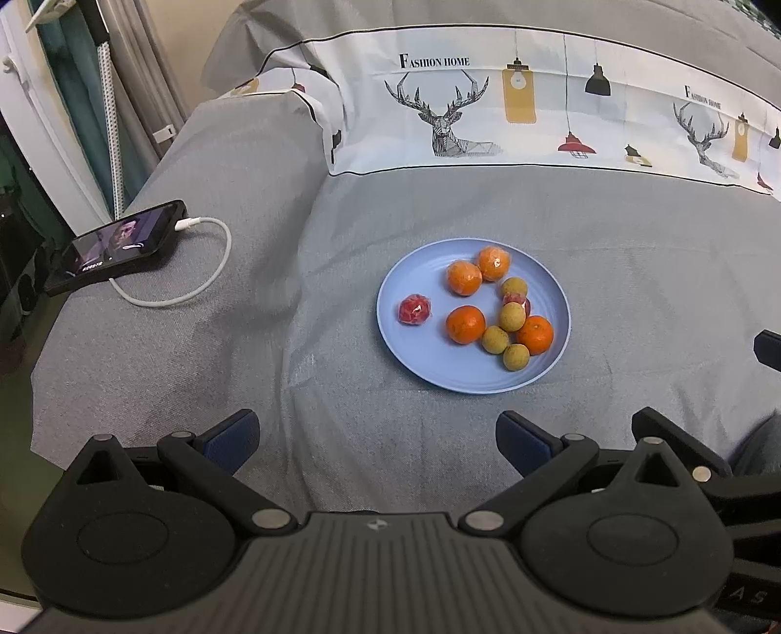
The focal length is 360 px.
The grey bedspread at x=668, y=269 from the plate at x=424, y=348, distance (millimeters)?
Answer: The grey bedspread at x=668, y=269 and the plate at x=424, y=348 sit about 361 mm from each other.
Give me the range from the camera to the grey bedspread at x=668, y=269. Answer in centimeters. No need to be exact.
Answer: The grey bedspread at x=668, y=269 sits 37 cm from the camera.
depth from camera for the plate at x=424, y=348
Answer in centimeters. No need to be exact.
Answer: In camera coordinates, the plate at x=424, y=348 has a depth of 35 cm.
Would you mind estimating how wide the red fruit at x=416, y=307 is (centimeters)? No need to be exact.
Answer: Side to side, the width of the red fruit at x=416, y=307 is about 3 cm.
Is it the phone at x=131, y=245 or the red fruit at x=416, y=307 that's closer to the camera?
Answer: Of the two, the phone at x=131, y=245 and the red fruit at x=416, y=307, the one nearest the camera is the phone.
